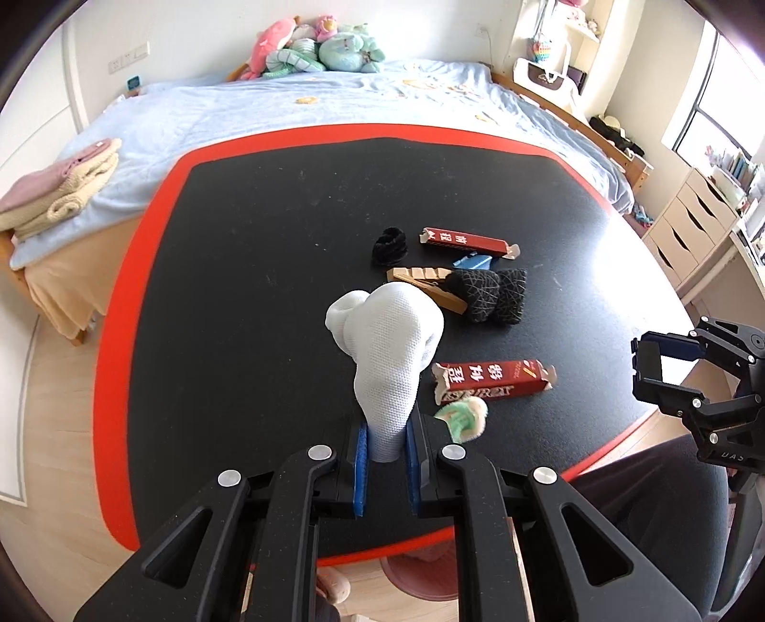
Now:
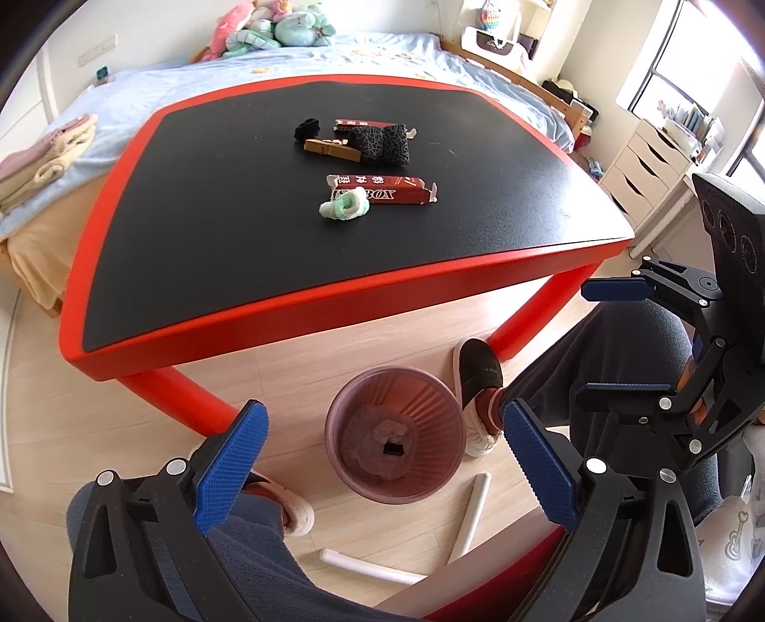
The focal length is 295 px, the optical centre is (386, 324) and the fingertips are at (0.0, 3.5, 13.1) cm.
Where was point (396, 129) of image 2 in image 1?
[515, 280]
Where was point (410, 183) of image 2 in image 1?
[530, 372]
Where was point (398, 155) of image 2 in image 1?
[512, 314]
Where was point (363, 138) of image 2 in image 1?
[477, 295]
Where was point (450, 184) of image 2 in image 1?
[560, 346]
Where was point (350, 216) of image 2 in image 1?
[467, 438]
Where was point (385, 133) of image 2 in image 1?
[503, 285]
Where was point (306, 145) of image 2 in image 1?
[390, 276]
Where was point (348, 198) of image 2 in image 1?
[467, 419]
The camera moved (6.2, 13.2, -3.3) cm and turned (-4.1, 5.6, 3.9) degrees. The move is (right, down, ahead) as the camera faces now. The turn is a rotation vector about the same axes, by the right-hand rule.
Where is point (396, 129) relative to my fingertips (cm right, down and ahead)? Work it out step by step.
In image 1: (515, 280)
Lens distortion: too large to triangulate
Depth ≈ 23.5 cm
Right of the camera ≈ 0.9 cm
Down from the camera ≈ -18.4 cm
From the fingertips = (right, down, depth) − fingertips = (0.9, -18.4, 23.5) − (0.0, 3.5, 13.1) = (0.9, -21.9, 10.4) cm
If I closed now, would that point be between the fingertips? no
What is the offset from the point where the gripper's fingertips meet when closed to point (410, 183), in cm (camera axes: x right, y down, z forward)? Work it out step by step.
In image 1: (530, 372)
Lens distortion: too large to triangulate
Depth ≈ 22.9 cm
Right of the camera ≈ 2.1 cm
Down from the camera ≈ -12.0 cm
From the fingertips = (right, down, depth) − fingertips = (2.1, -12.0, 22.9) − (0.0, 3.5, 13.1) = (2.1, -15.5, 9.8) cm
If I closed now, would that point be between the fingertips? no
